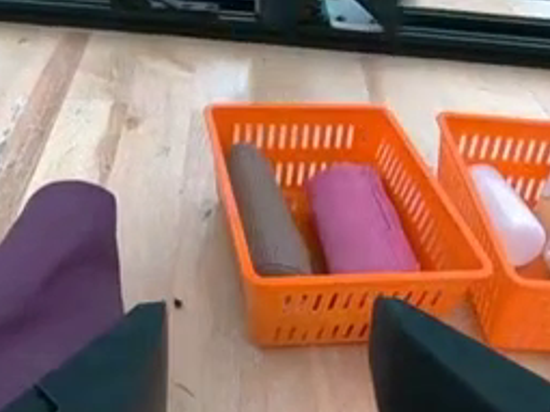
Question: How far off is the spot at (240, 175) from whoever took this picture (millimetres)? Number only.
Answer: 388

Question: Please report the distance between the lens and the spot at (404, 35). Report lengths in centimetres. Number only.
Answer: 62.9

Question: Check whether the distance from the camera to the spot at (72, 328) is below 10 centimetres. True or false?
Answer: false

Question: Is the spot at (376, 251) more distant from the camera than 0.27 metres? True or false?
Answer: true

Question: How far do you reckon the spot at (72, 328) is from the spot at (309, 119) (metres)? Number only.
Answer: 0.220

